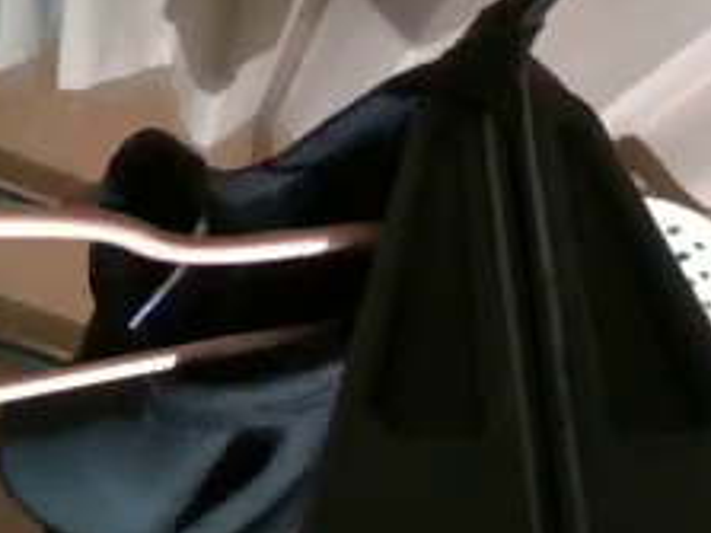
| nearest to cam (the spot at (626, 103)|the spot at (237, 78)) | spot at (626, 103) |
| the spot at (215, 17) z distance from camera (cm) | 104.7 |
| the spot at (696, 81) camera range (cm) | 94.9 |
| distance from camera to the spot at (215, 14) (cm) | 104.1 |
